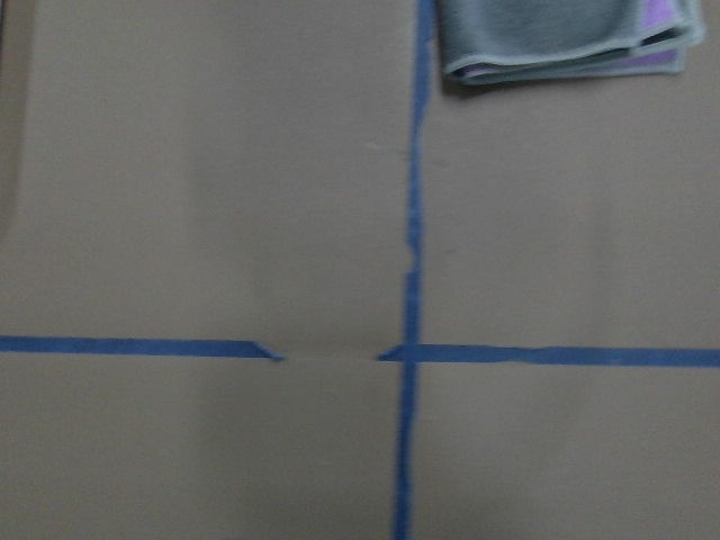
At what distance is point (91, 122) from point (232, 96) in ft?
0.309

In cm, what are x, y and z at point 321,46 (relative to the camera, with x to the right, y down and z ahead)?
(-2.4, -13.4, 31.4)

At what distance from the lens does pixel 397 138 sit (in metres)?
0.301

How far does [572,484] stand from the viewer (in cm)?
29.7

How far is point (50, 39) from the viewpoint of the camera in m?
0.336

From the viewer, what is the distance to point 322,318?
0.304 meters

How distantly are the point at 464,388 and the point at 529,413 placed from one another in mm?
41

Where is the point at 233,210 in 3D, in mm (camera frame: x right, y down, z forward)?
(-77, -35, 315)

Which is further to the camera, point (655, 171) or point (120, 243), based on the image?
point (120, 243)

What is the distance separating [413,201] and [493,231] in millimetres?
49

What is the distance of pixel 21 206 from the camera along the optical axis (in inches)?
13.06

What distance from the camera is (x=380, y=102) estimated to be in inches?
11.86

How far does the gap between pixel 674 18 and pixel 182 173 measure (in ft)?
0.980

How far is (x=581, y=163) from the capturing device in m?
0.297

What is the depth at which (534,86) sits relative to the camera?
304 millimetres

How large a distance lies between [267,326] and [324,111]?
132 millimetres

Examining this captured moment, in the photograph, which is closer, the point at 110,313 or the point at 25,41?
the point at 110,313

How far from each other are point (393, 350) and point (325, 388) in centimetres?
4.5

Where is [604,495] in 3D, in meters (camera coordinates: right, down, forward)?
(0.139, 0.130, 0.295)

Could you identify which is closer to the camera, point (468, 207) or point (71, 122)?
point (468, 207)

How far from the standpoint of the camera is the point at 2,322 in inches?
12.66
